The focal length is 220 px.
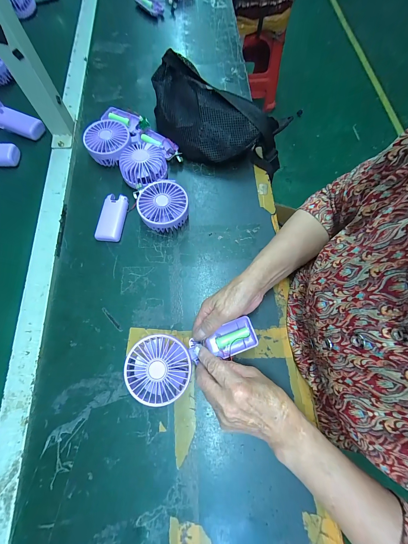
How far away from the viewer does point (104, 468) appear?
0.943ft

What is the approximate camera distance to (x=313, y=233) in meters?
0.33

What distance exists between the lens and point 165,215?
1.256 feet

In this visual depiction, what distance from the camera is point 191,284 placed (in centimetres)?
37.2

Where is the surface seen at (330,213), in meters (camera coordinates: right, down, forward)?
(0.191, -0.088, 0.331)

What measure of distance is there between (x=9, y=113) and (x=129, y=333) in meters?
0.54

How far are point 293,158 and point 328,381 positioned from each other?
5.418 ft

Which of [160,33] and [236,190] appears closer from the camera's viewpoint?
[236,190]

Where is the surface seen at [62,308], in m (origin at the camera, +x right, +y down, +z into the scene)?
(-0.227, 0.058, 0.354)

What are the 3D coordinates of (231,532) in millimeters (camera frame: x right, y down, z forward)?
(34, 318, 269)

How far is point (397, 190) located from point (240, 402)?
0.26 meters

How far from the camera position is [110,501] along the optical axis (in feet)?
0.91

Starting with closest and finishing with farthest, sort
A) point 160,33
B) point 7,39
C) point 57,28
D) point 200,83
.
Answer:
point 7,39
point 200,83
point 160,33
point 57,28

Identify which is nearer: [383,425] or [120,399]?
[383,425]

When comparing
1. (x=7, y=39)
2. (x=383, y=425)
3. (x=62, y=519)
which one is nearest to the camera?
(x=383, y=425)

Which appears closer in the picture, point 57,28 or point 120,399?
point 120,399

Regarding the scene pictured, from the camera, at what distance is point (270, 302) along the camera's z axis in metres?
0.36

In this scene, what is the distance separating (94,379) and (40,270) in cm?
20.1

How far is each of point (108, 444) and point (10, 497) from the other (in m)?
0.12

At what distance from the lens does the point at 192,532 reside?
0.27 metres

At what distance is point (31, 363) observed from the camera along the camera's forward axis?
0.32m

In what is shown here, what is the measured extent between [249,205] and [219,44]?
0.53 metres

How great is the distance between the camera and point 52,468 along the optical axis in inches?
11.33
